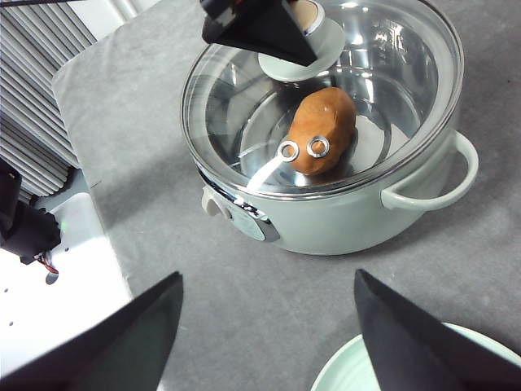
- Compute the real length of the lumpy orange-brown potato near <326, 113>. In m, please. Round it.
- 0.09 metres
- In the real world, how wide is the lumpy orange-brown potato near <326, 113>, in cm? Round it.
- 6 centimetres
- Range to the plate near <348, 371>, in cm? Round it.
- 32 centimetres
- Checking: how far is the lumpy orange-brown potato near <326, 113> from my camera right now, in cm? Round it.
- 34 centimetres
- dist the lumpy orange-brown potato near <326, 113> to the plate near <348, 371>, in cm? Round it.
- 23 centimetres
